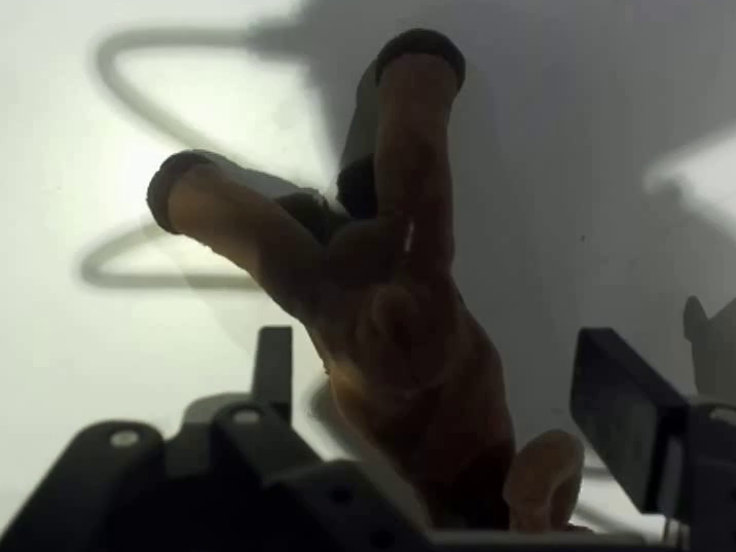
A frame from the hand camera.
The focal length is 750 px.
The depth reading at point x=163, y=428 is 31.1 cm.
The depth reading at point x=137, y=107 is 28.6 cm.
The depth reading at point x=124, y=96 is 28.4 cm.
